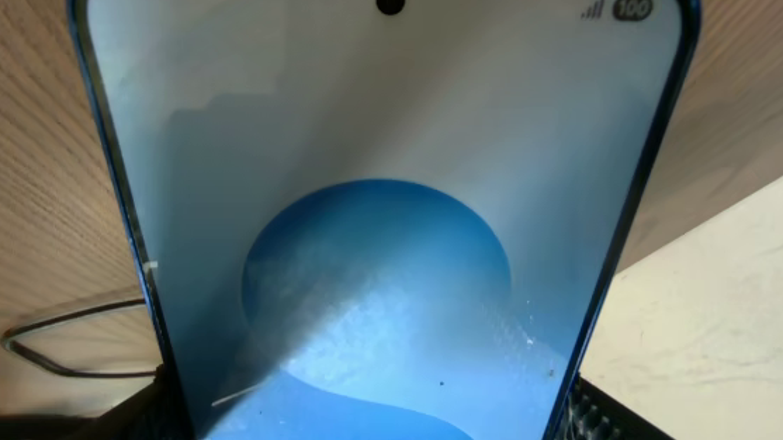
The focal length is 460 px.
Seen from my wrist camera, is the phone above or below my line, and how far? Round it.

I'd say 6cm up.

What distance separates the phone from the camera? Round it.

Close to 7cm.

